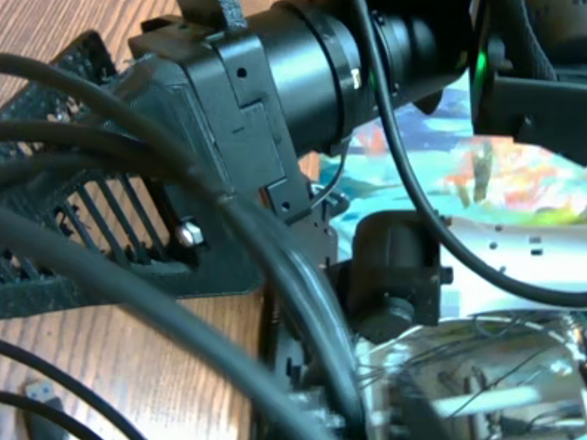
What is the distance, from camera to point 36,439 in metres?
0.286

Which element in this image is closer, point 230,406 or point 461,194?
point 230,406

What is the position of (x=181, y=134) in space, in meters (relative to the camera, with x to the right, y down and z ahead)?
(-0.026, -0.021, 0.121)

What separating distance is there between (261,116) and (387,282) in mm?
206

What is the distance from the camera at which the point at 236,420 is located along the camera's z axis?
0.380 metres

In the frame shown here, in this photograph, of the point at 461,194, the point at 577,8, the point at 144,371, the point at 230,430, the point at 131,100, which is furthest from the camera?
the point at 461,194

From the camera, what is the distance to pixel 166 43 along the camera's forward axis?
0.145 m

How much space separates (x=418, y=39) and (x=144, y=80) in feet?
0.400

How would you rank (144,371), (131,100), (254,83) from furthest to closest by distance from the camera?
(144,371) → (254,83) → (131,100)

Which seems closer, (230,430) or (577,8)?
(577,8)

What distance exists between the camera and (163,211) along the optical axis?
0.445 feet

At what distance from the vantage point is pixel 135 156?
11.7 centimetres

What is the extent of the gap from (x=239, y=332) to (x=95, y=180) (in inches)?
11.93

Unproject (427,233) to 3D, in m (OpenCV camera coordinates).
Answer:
(0.099, 0.010, 0.344)

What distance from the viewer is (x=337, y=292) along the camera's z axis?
35.6 cm

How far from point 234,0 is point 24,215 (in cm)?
8.8

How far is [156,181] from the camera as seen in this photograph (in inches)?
5.04

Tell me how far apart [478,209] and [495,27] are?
1.160m

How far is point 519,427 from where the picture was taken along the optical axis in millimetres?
2387

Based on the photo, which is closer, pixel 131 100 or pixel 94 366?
pixel 131 100

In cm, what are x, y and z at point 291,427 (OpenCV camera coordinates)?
(0.0, 2.9, 6.7)

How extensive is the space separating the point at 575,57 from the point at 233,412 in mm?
334

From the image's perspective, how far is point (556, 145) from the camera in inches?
7.64
